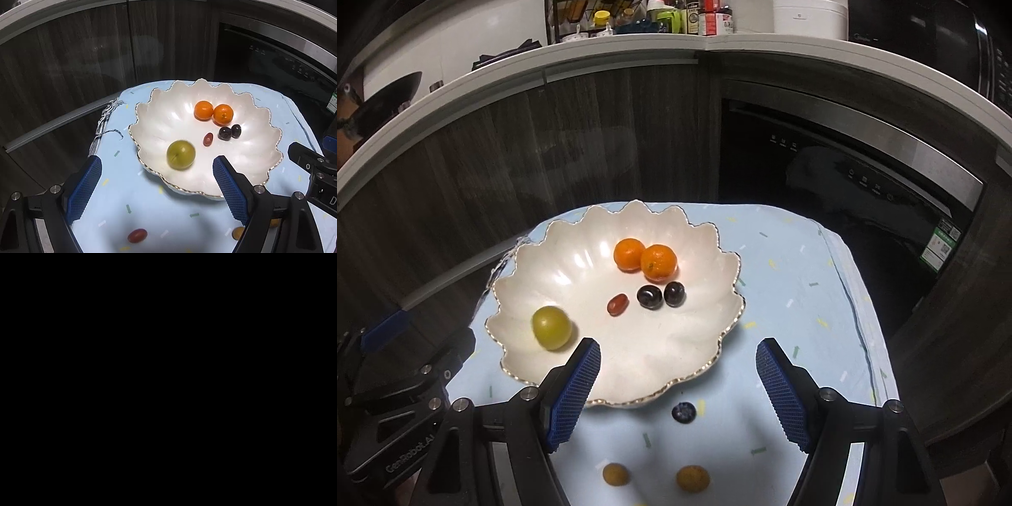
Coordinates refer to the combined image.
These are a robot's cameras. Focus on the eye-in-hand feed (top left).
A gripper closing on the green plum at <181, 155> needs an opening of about 5cm.
